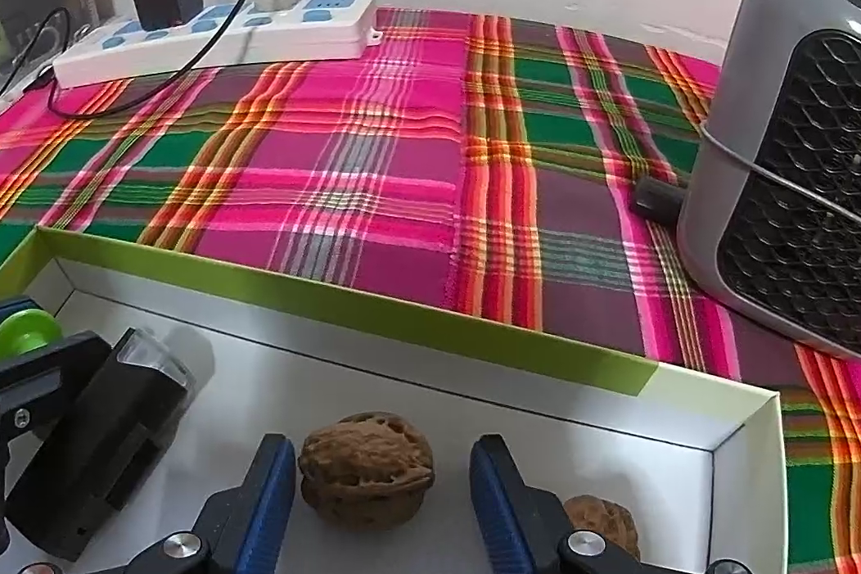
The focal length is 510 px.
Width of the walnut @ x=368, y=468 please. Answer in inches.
Best guess: 1.2 inches.
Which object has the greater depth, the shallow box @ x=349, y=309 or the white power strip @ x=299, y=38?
I think the white power strip.
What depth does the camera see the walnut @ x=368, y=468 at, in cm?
I'd estimate 10.5 centimeters.
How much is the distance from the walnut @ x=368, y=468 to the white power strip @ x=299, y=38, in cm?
They're about 27.7 centimeters apart.
